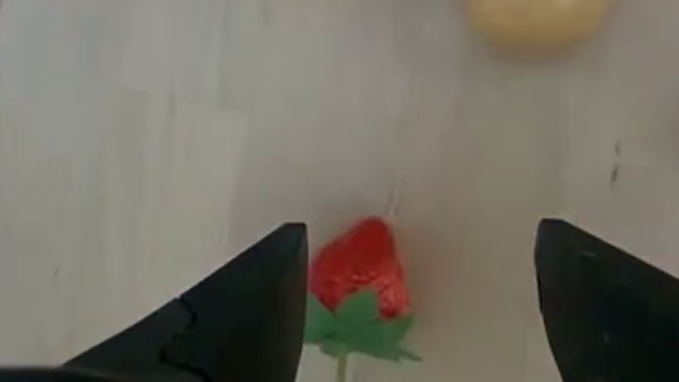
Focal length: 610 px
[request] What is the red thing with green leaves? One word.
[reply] Strawberry
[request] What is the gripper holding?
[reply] The gripper isn't holding anything.
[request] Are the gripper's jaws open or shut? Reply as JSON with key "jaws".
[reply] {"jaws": "open"}
[request] what is distance of point column 121, row 258 to the camera
Report lengths in cm.
[reply] 18.7
